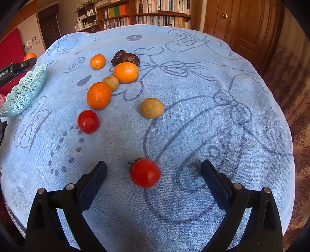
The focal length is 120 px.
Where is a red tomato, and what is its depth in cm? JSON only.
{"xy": [145, 172], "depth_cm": 9.5}
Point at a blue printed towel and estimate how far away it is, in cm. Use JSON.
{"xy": [193, 87], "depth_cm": 18.1}
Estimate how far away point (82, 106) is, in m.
0.165
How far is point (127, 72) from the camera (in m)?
0.171
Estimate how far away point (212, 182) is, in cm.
8.2
